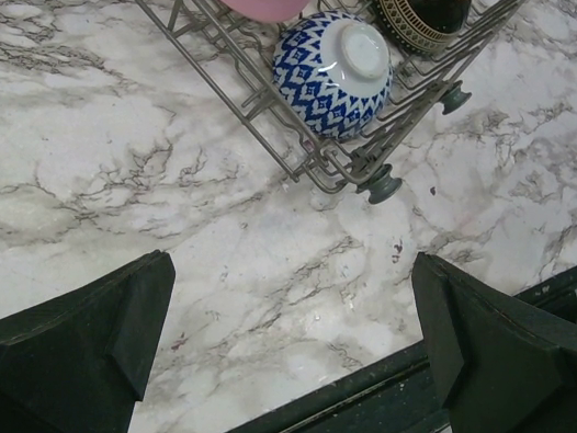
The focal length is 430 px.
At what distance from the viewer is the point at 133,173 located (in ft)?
1.08

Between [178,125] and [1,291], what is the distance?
167 millimetres

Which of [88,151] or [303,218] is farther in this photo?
[303,218]

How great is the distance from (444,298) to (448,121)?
15.83 inches

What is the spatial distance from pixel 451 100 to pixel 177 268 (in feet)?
0.87

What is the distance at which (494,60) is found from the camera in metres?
0.52

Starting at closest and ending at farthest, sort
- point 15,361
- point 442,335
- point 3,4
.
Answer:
point 15,361
point 442,335
point 3,4

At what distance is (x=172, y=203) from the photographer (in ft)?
1.11

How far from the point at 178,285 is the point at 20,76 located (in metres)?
0.18

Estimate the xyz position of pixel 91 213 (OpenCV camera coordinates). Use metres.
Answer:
(-0.140, -0.002, 0.313)

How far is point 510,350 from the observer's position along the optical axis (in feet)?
0.26

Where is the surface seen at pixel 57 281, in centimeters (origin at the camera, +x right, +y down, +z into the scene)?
(-15.7, 4.4, 29.9)

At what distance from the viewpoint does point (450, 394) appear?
115 mm

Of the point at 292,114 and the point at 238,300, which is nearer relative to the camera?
the point at 238,300

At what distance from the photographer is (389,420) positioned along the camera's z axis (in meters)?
0.39

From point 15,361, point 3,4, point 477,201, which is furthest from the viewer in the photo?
point 477,201

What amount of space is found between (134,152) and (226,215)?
0.09 meters

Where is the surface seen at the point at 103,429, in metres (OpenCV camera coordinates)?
(-0.045, 0.052, 0.106)

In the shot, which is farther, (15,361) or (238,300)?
(238,300)

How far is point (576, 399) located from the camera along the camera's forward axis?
0.06 m

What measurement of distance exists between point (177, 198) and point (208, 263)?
5.6 cm

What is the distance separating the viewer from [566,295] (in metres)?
0.52

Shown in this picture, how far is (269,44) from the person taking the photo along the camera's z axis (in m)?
0.39
